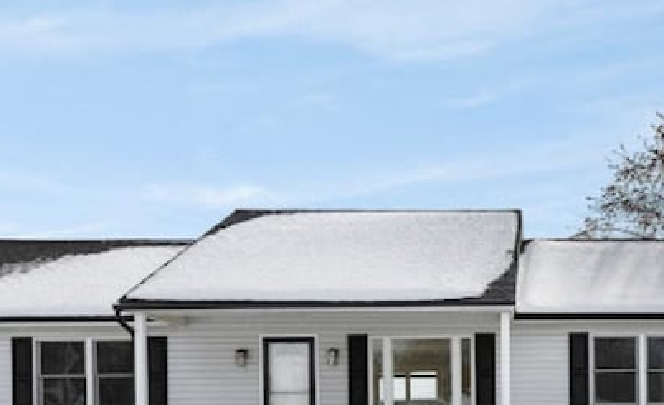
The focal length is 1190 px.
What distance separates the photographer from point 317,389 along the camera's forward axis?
1900 cm

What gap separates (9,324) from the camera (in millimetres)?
19589

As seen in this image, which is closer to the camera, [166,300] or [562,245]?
[166,300]

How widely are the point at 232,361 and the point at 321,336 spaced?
151cm

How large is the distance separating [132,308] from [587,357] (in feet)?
23.8

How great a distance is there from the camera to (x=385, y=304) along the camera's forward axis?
17.2m

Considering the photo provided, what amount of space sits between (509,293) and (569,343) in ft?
7.85

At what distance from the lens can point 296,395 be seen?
62.5 feet

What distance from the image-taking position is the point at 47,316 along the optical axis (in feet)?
63.9

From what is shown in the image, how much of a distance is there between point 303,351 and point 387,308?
8.06 ft

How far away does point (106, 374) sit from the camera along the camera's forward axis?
19961 mm

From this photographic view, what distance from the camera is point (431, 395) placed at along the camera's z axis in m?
19.2

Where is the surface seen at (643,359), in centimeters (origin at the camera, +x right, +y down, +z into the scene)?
(502, 253, 1913)

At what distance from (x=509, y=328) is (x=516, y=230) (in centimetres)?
305

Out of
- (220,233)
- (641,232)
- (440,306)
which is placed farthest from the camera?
(641,232)

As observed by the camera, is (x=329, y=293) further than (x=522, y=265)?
No

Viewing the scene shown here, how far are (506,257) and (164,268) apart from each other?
17.9 feet

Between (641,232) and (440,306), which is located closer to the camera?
(440,306)

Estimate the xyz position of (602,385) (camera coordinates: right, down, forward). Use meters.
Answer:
(4.38, 2.98, 19.24)

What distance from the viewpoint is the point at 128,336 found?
20.0 m

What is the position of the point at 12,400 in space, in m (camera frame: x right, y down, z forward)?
(-5.29, 3.28, 19.65)

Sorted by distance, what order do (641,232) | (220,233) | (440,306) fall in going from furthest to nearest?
(641,232), (220,233), (440,306)

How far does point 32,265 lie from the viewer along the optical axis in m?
22.2
